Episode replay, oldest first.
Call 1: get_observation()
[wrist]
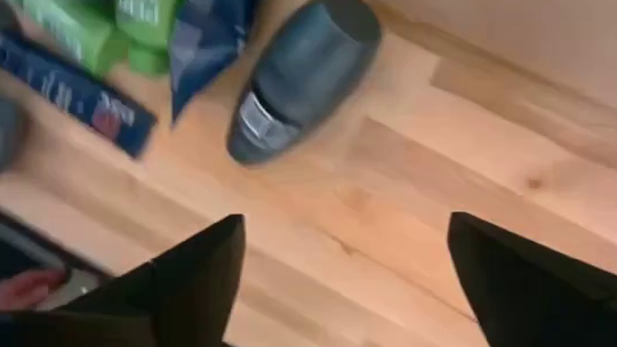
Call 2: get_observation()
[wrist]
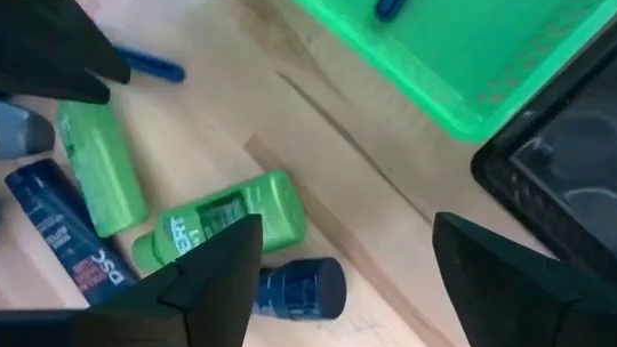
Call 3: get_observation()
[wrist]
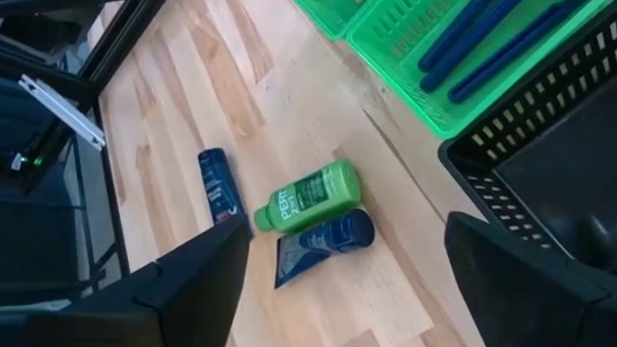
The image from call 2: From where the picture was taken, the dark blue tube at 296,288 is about 6.6 in away.
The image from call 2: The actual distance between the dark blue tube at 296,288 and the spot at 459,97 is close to 4.4 in.
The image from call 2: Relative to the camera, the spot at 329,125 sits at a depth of 7.4 in.
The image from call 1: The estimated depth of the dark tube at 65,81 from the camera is 9.5 in.
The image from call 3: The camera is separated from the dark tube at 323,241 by 10.6 in.
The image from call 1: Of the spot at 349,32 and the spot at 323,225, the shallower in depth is the spot at 349,32.
